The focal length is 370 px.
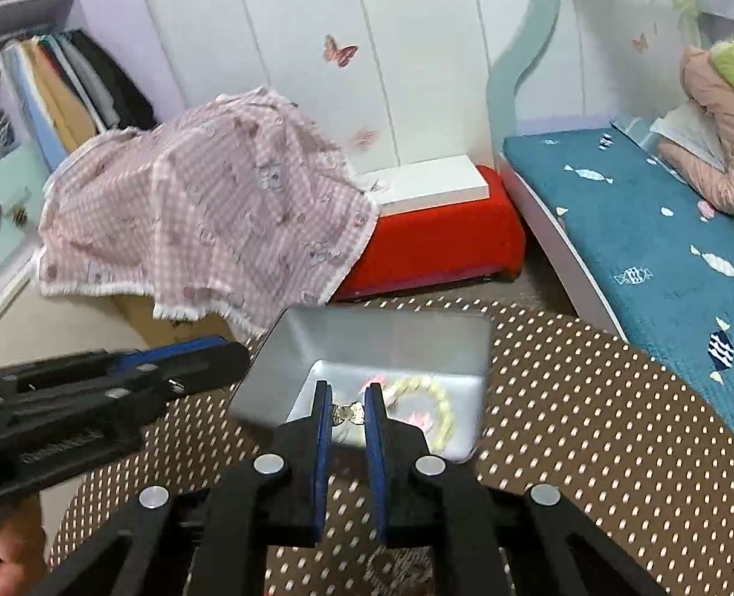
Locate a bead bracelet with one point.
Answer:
(431, 400)

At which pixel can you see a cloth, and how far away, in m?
(202, 208), 0.714 m

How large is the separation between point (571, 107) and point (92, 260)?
1.707 m

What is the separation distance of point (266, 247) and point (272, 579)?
88.1 cm

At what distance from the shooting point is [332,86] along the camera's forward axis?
1.192 m

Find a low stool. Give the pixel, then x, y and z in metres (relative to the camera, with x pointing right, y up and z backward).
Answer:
(431, 233), at (0.209, 0.208, -1.186)

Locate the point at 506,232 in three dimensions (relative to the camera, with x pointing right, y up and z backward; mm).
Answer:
(471, 219, -1179)

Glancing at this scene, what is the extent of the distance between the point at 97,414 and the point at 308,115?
1.393 m

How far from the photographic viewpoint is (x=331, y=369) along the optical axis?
0.959ft

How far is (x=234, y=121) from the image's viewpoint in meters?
0.868

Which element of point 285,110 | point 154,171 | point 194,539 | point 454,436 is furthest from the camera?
point 285,110

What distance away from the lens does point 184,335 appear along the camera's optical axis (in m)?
0.984

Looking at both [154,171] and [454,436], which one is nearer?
[454,436]

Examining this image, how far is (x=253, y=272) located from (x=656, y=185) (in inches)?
47.39

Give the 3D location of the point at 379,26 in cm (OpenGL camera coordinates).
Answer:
(5.7, 93.6, -103.9)

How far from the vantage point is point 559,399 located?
227mm

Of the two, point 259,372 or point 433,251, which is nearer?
point 259,372

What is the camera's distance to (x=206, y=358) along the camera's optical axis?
13.9cm

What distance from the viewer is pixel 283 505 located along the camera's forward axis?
6.3 centimetres

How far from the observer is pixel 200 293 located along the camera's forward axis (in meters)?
0.742
